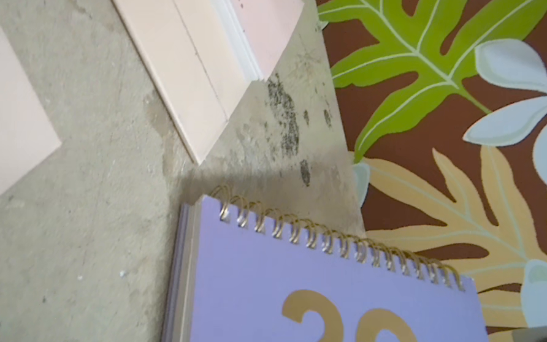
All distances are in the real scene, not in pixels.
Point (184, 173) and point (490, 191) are 36.1 cm apart.
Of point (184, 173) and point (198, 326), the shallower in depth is point (198, 326).
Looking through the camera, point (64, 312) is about 9.9 cm away.
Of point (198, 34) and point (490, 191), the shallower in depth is point (198, 34).
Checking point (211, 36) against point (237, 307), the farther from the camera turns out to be point (211, 36).
